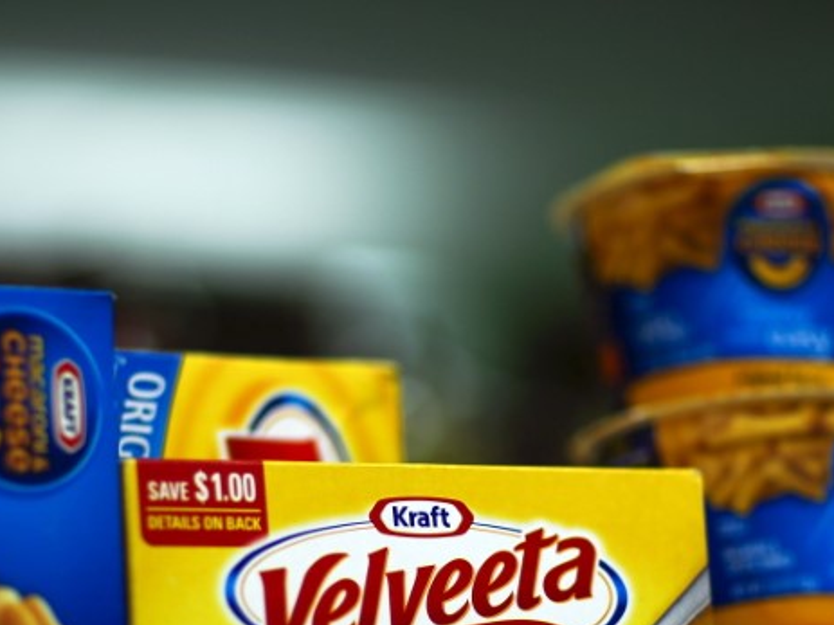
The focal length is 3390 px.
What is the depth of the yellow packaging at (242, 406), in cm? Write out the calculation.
Edges: (118, 404), (403, 409)
Physical size ≈ 9.0 cm
Apparent size = sqrt((403 - 118)^2 + (409 - 404)^2) = 285 px
Depth = focal length * physical size / apparent size = 3390 * 9.0 / 285 = 107.1 cm
